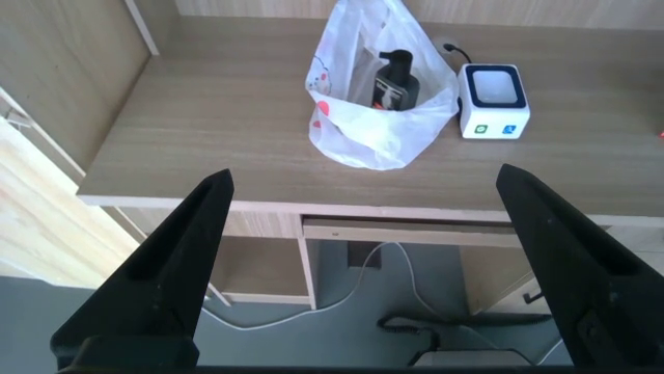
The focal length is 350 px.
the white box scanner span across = 10 centimetres
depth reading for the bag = 46 centimetres
